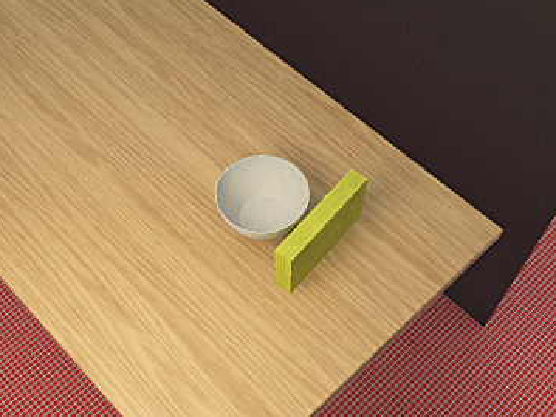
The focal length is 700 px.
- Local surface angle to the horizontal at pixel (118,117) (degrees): 0°
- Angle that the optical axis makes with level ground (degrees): 57°
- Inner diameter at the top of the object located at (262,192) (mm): 146 mm
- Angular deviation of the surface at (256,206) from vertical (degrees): 89°
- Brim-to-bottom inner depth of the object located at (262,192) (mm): 69 mm
